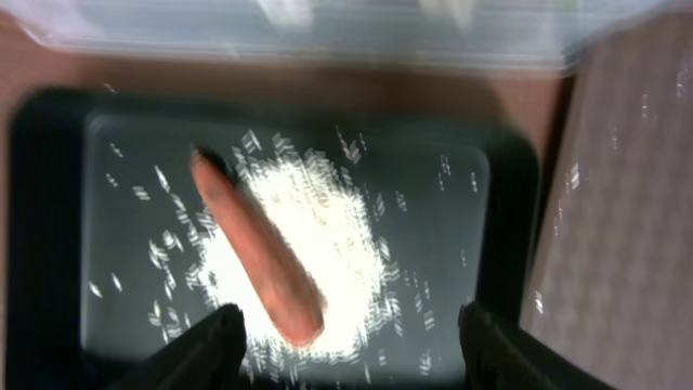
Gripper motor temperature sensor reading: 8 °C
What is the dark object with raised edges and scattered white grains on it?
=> It is a tray.
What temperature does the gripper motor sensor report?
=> The gripper motor sensor reports a temperature of 8 °C.
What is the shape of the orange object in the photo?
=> It is long and slender, tapering towards one end.
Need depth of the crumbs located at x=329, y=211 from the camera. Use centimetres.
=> 21.5
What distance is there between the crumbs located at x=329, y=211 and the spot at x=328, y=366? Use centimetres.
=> 9.9
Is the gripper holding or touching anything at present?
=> The gripper does not appear to be holding anything, as the space between its fingers is open.
